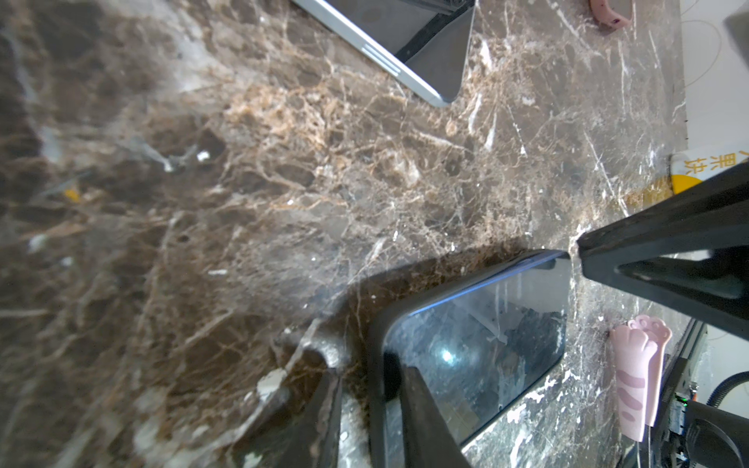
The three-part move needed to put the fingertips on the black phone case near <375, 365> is 0.003 m to the right, 0.005 m up and 0.004 m forward.
